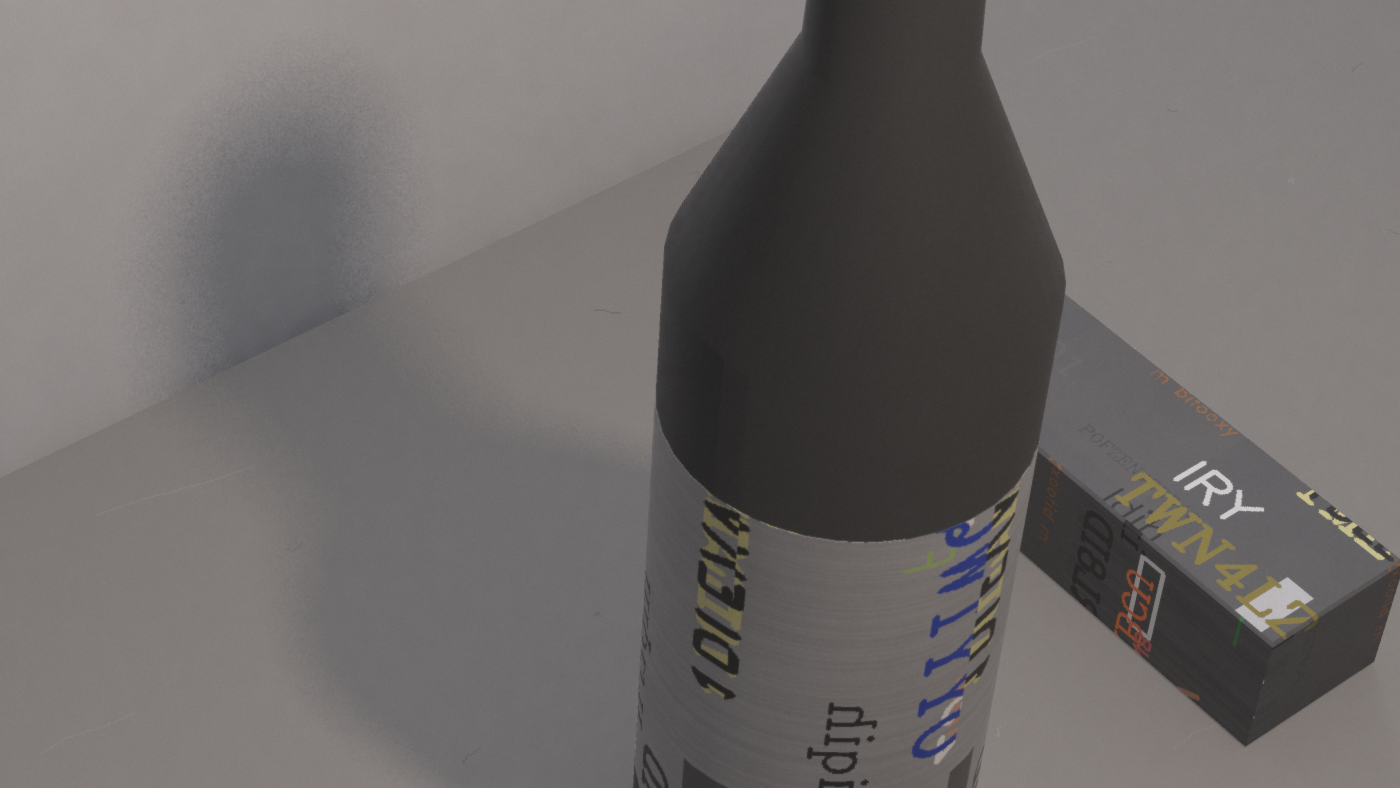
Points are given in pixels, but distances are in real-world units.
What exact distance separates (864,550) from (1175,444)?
20.4 centimetres

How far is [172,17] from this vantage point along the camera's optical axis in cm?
72.6

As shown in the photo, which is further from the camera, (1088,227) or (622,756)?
(1088,227)

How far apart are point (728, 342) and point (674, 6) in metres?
0.31

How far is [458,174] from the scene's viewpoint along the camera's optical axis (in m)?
0.83

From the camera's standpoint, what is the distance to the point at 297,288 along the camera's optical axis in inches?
31.95

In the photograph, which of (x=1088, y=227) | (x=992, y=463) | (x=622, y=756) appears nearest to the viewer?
(x=992, y=463)

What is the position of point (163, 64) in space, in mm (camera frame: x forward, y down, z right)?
(733, -79, -129)

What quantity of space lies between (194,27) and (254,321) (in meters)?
0.10

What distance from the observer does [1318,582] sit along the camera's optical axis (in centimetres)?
72.4

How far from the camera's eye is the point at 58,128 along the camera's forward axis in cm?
72.2

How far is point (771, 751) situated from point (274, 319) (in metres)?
0.25

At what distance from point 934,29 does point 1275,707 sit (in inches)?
10.77

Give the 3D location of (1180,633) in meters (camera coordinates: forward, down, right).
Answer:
(0.736, 0.058, 0.116)

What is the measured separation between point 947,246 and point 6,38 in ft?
0.86

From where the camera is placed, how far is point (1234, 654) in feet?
2.37

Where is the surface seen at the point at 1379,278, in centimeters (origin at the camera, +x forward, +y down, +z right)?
(86.3, -3.3, 19.3)

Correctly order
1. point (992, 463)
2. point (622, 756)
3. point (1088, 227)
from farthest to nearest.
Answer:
point (1088, 227) → point (622, 756) → point (992, 463)

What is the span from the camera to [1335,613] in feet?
2.37

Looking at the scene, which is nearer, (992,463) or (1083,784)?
(992,463)

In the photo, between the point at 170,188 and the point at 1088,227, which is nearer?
the point at 170,188

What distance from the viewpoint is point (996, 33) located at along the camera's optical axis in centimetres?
93.8

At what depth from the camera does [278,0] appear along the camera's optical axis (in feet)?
2.44
